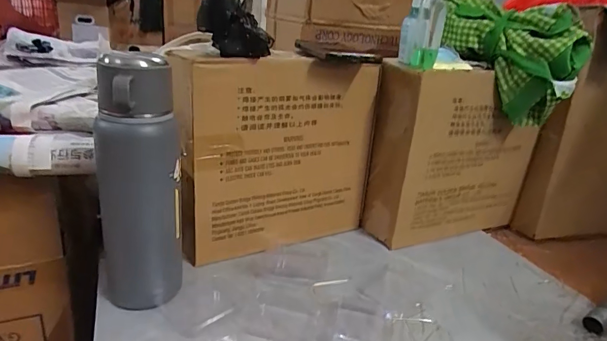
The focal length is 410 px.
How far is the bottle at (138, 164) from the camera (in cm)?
42.1
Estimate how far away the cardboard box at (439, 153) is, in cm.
66.5
